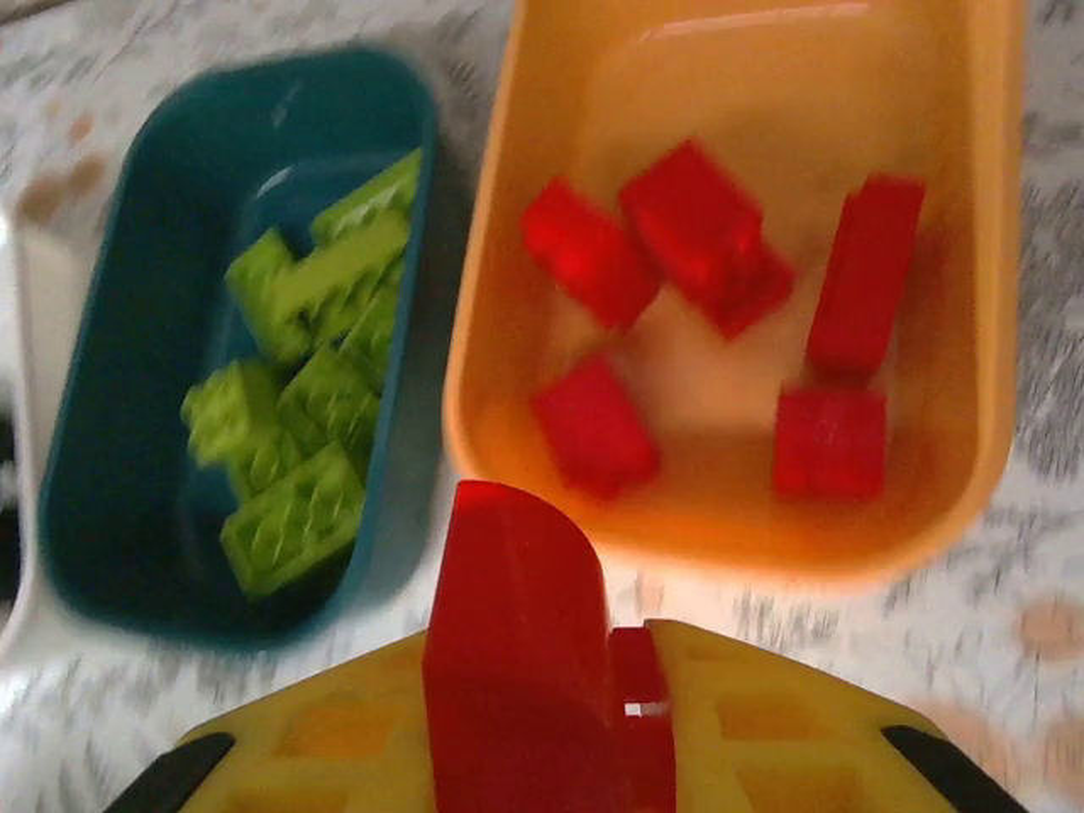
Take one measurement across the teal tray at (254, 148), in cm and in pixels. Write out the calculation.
Physical size: about 23.8 cm
Edge pixels: (212, 646), (308, 55)
Size in pixels = sqrt((308 - 212)^2 + (646 - 55)^2) = 599 px
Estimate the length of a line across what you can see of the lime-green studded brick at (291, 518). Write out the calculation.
Physical size: about 3.8 cm
Edge pixels: (271, 488), (321, 563)
Size in pixels = sqrt((321 - 271)^2 + (563 - 488)^2) = 90 px
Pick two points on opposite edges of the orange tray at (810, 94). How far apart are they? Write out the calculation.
Physical size: about 16.2 cm
Edge pixels: (465, 278), (1015, 293)
Size in pixels = sqrt((1015 - 465)^2 + (293 - 278)^2) = 550 px
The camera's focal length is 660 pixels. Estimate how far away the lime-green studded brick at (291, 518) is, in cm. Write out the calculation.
Depth = focal length * physical size / size in pixels = 660 * 3.8 / 90 = 27.9 cm
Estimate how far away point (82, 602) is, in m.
0.257
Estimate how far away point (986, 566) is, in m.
0.218
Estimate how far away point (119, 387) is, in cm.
29.8
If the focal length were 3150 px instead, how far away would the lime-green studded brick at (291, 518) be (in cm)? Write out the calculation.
Depth = focal length * physical size / size in pixels = 3150 * 3.8 / 90 = 133.0 cm
